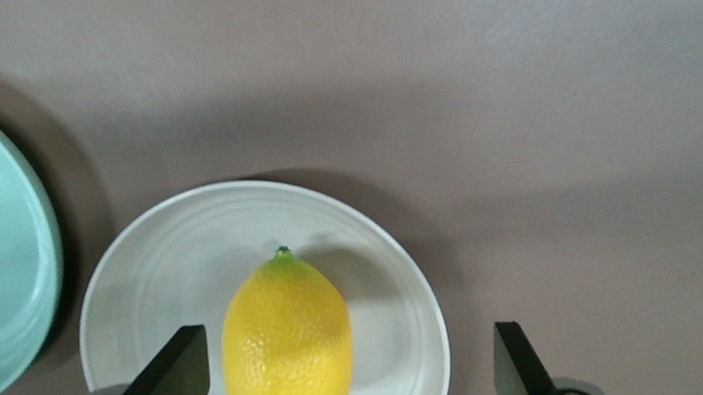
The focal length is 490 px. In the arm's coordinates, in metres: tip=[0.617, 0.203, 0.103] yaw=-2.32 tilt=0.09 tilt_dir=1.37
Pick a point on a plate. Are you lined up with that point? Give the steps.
Plate: pixel (170, 273)
Going straight down, the gripper lands at: (376, 237)
Gap right in the picture: about -0.117 m
Gap up in the picture: about -0.025 m
Picture right, in the arm's axes = (cos(yaw), sin(yaw)) = (cos(-2.32), sin(-2.32)) = (-0.681, -0.732)
Picture up, in the arm's axes = (-sin(yaw), cos(yaw)) = (0.732, -0.681)
Move = gap right * picture right + gap up * picture up = -0.117 * (-0.681, -0.732) + (-0.025) * (0.732, -0.681) = (0.061, 0.103) m
New position = tip + move = (0.617, 0.203) + (0.061, 0.103) = (0.678, 0.306) m
Length of the move = sqrt(0.061^2 + 0.103^2) = 0.120 m
Lined up (within 0.02 m)? 0.120 >= 0.02, so no
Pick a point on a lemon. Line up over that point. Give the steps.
Lemon: pixel (287, 345)
Going straight down, the gripper lands at: (376, 237)
Gap right in the picture: about -0.035 m
Gap up in the picture: about -0.034 m
Picture right, in the arm's axes = (cos(yaw), sin(yaw)) = (cos(-2.32), sin(-2.32)) = (-0.681, -0.732)
Picture up, in the arm's axes = (-sin(yaw), cos(yaw)) = (0.732, -0.681)
Move = gap right * picture right + gap up * picture up = -0.035 * (-0.681, -0.732) + (-0.034) * (0.732, -0.681) = (-0.001, 0.049) m
New position = tip + move = (0.617, 0.203) + (-0.001, 0.049) = (0.616, 0.252) m
Length of the move = sqrt((-0.001)^2 + 0.049^2) = 0.049 m
Lined up already (within 0.02 m)? 0.049 >= 0.02, so no
